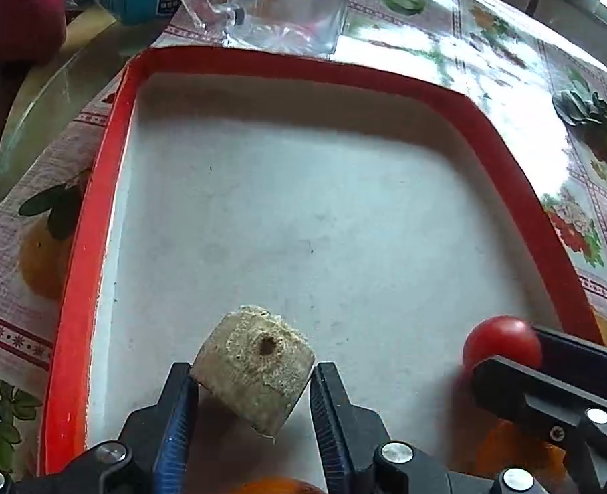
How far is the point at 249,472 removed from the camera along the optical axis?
0.113 metres

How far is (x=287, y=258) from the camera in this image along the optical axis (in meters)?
0.165

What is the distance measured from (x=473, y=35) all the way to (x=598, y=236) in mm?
250

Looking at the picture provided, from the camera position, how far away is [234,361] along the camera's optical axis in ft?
0.323

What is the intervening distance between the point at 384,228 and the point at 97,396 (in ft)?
0.456

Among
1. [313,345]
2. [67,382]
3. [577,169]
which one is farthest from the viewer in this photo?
[577,169]

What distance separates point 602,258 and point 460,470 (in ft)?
0.677

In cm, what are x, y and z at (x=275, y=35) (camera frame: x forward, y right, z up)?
(23.9, -1.5, 13.5)

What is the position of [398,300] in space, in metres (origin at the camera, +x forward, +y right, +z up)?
(0.167, 0.039, -0.021)

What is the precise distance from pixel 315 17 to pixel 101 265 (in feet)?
0.685

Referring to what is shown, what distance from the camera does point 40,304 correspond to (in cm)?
12.8

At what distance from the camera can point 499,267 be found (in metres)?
0.196

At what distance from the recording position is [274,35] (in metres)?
0.239

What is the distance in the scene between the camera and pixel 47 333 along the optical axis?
4.83 inches

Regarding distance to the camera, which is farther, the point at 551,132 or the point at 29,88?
the point at 551,132

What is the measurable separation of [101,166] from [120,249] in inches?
1.31

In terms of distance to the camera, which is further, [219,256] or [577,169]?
[577,169]

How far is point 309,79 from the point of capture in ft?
0.739

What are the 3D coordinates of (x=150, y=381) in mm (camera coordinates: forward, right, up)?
(122, -49, -43)

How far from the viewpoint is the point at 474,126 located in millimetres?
238

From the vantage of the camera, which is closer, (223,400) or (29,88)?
(223,400)

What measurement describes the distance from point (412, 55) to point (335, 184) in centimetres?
20.7

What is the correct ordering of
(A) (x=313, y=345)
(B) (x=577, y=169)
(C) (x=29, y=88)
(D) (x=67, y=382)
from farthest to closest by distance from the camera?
(B) (x=577, y=169) > (C) (x=29, y=88) > (A) (x=313, y=345) > (D) (x=67, y=382)
